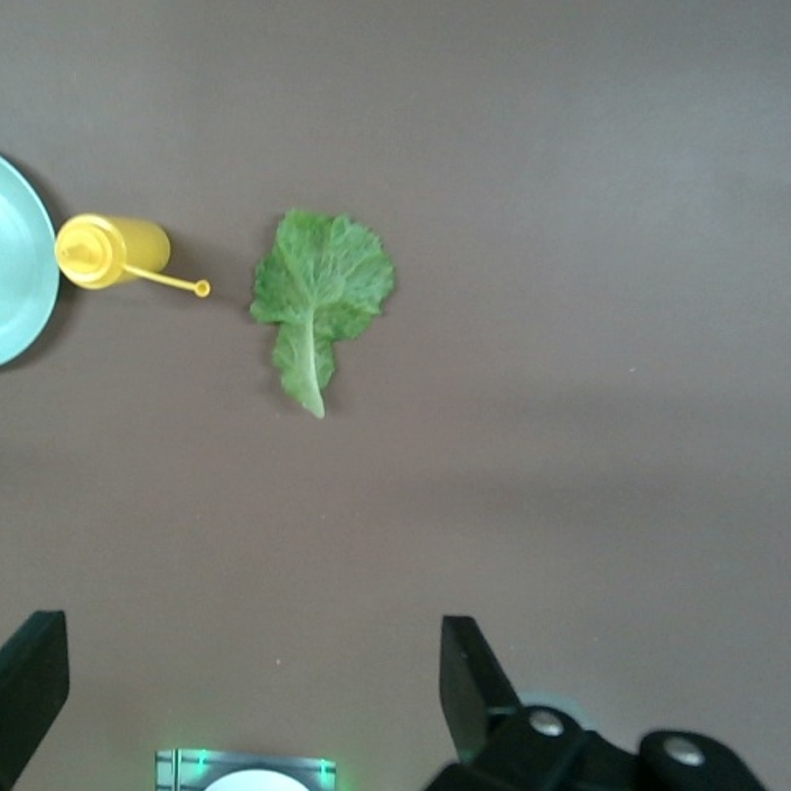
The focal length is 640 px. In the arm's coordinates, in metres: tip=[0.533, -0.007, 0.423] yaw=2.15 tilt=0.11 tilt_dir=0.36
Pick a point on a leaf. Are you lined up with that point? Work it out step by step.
Leaf: pixel (318, 297)
Going straight down, the gripper lands at: (296, 363)
Offset right in the picture ≈ 0.019 m
Offset up in the picture ≈ 0.056 m
Picture right, in the arm's axes = (cos(yaw), sin(yaw)) = (cos(2.15), sin(2.15)) = (-0.547, 0.837)
Picture up, in the arm's axes = (-sin(yaw), cos(yaw)) = (-0.837, -0.547)
Move = offset right * picture right + offset up * picture up = 0.019 * (-0.547, 0.837) + 0.056 * (-0.837, -0.547) = (-0.057, -0.015) m
Goal = tip + move = (0.533, -0.007) + (-0.057, -0.015) = (0.476, -0.022) m
Length of the move = sqrt((-0.057)^2 + (-0.015)^2) = 0.059 m
Lined up (within 0.02 m)? 0.059 >= 0.02, so no
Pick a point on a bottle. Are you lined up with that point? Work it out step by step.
Bottle: pixel (114, 251)
Going straight down, the gripper lands at: (296, 363)
Offset right in the picture ≈ -0.114 m
Offset up in the picture ≈ 0.096 m
Picture right, in the arm's axes = (cos(yaw), sin(yaw)) = (cos(2.15), sin(2.15)) = (-0.547, 0.837)
Picture up, in the arm's axes = (-sin(yaw), cos(yaw)) = (-0.837, -0.547)
Move = offset right * picture right + offset up * picture up = -0.114 * (-0.547, 0.837) + 0.096 * (-0.837, -0.547) = (-0.018, -0.148) m
Goal = tip + move = (0.533, -0.007) + (-0.018, -0.148) = (0.515, -0.155) m
Length of the move = sqrt((-0.018)^2 + (-0.148)^2) = 0.149 m
Lined up (within 0.02 m)? 0.149 >= 0.02, so no
